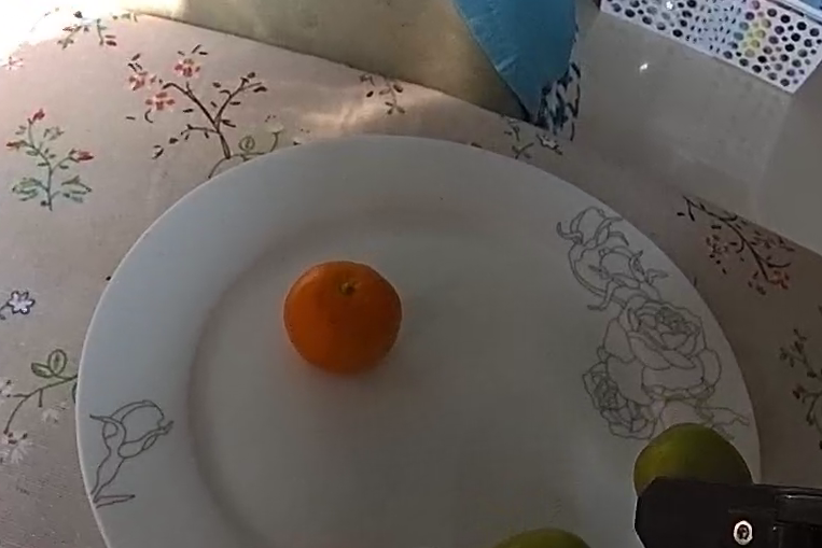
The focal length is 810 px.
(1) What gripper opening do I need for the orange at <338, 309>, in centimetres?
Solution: 3.3 centimetres
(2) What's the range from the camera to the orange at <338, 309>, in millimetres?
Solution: 219 millimetres
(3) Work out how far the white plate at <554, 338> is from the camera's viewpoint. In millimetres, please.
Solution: 253 millimetres
